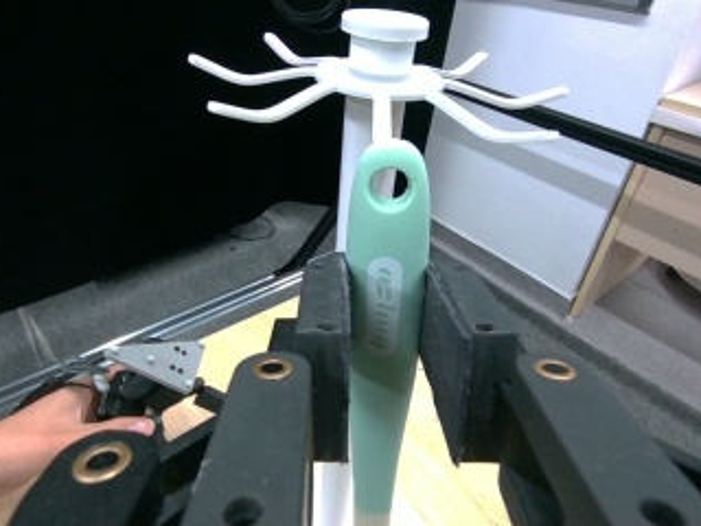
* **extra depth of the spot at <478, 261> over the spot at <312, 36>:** 0.42m
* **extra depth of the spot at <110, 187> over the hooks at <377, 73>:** 1.14m
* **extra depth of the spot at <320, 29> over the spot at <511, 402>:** 1.28m
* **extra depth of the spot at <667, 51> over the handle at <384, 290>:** 1.04m
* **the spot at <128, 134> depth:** 1.23m
